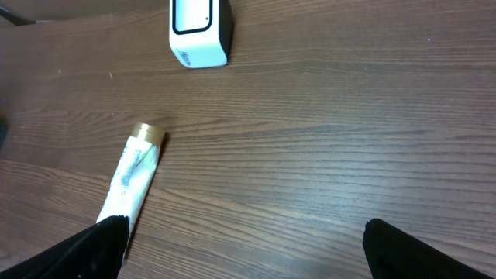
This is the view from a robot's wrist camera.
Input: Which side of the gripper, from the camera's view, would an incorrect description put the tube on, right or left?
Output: Right.
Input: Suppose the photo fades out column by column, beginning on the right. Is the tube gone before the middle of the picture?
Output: No.
